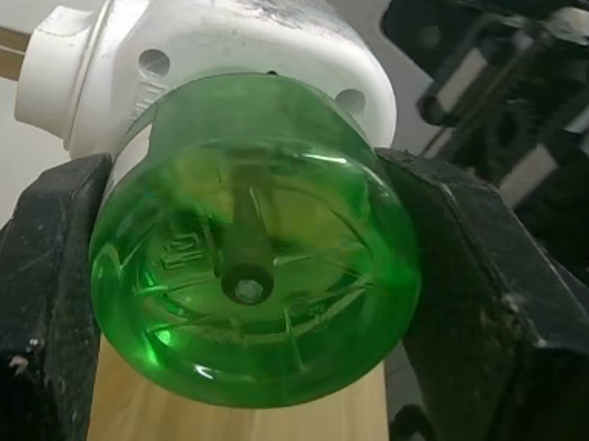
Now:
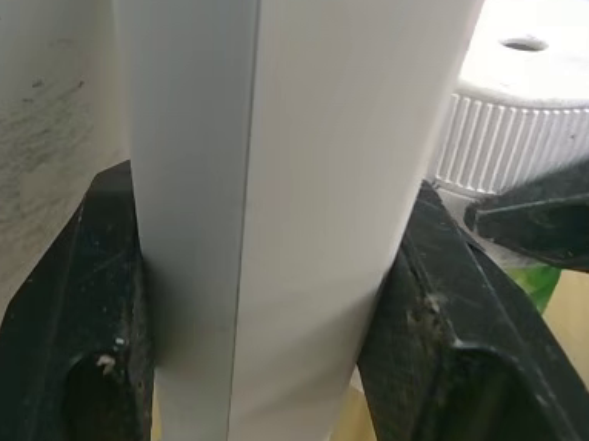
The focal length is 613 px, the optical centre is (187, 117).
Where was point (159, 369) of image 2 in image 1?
on the gripper
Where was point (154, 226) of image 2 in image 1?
moved
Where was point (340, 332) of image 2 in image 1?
moved
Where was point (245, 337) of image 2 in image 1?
out of view
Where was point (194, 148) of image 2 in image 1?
out of view
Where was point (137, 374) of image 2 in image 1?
on the gripper
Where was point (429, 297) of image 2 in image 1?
on the gripper
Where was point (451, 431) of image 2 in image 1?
on the gripper
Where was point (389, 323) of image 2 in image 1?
on the gripper
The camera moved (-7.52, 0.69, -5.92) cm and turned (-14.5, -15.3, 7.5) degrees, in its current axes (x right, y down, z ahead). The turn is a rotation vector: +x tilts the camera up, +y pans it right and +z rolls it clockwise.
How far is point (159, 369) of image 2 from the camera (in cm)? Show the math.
Match in image 1: it moves with the camera, so can't triangulate
Depth ~ 7.9 cm
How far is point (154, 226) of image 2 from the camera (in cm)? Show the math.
Match in image 1: it moved, so can't triangulate
Depth ~ 6.4 cm
